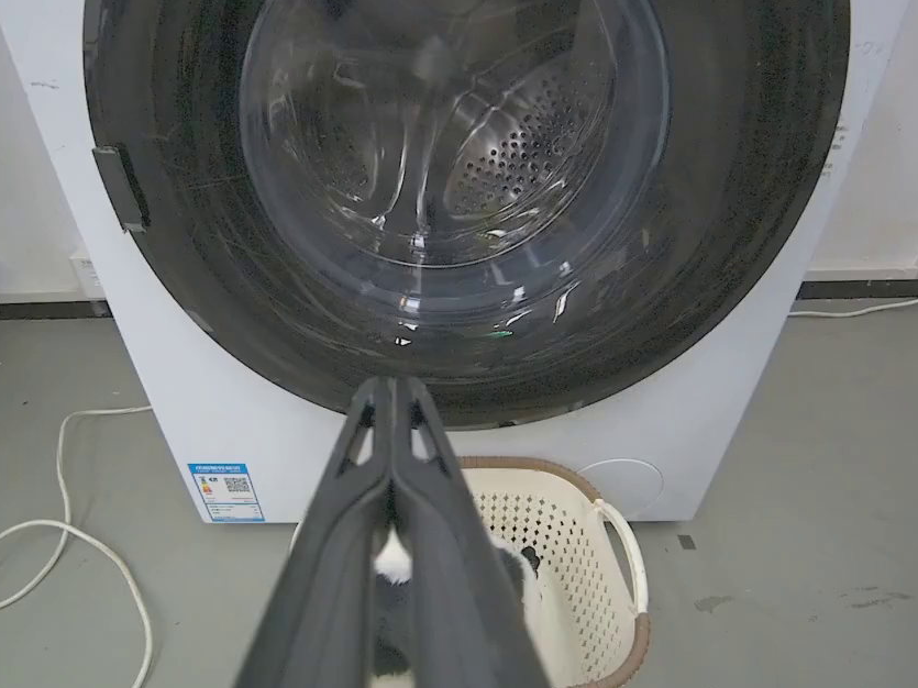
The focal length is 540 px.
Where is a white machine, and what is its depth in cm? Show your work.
Pixel: (477, 185)
Edges: (90, 251), (813, 251)
Size in the image = 813 - 90 = 723 px
Physical size ≈ 59.8 cm
Depth = focal length × physical size / size in the image = 540 × 59.8 / 723 = 44.7 cm
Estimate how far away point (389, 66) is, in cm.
39.0
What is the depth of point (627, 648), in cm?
42.8
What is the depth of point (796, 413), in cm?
82.5
